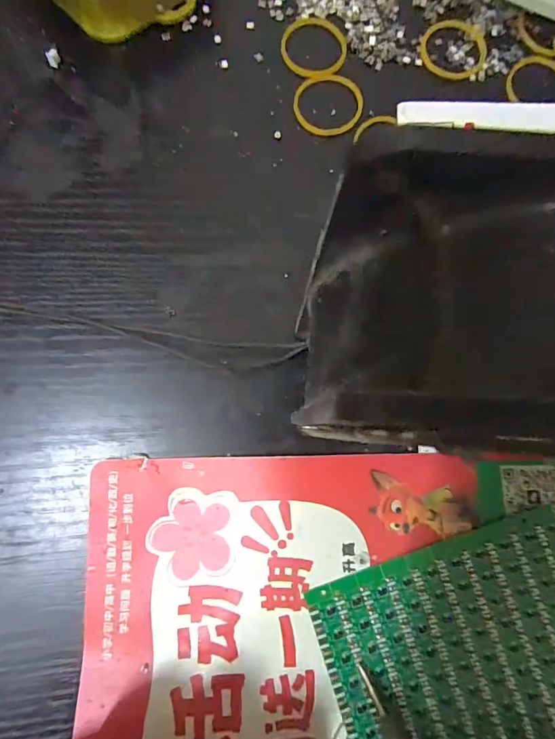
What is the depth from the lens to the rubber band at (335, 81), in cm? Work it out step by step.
Edge pixels: (292, 106), (363, 106)
Actual size across the line of sight ≈ 3.1 cm
Apparent size = 363 - 292 = 71 px
Focal length ≈ 420 px
Depth = focal length * actual size / apparent size = 420 * 3.1 / 71 = 18.3 cm
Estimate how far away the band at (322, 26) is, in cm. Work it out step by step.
Edge pixels: (280, 48), (347, 48)
Actual size across the line of sight ≈ 3.0 cm
Apparent size = 347 - 280 = 67 px
Depth = focal length * actual size / apparent size = 420 * 3.0 / 67 = 18.8 cm
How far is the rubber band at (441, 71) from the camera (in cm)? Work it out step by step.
Edge pixels: (418, 50), (487, 50)
Actual size across the line of sight ≈ 3.1 cm
Apparent size = 487 - 418 = 69 px
Depth = focal length * actual size / apparent size = 420 * 3.1 / 69 = 18.9 cm
